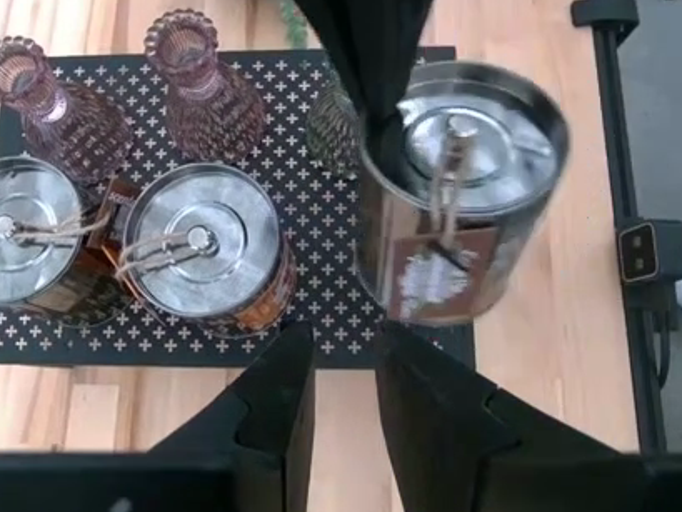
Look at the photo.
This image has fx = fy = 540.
Prompt: How much more distant than the surface at x=195, y=212 is the surface at x=649, y=20 in centimetres? Number only.
Response: 118.8

Prompt: Is the surface at x=636, y=80 or is the surface at x=239, y=396 the farther one from the camera?
Response: surface at x=636, y=80

Prompt: I'm trying to figure out if the surface at x=459, y=12 or the surface at x=197, y=424 is closer to the camera. Which?
Response: surface at x=197, y=424

Prompt: Kindly provide the distance between the surface at x=197, y=424 and the surface at x=649, y=20. Report lengths in centimetres. Number only.
Response: 172.3

Prompt: Is the surface at x=401, y=472 more than 6 cm from where the picture was taken?
Response: yep

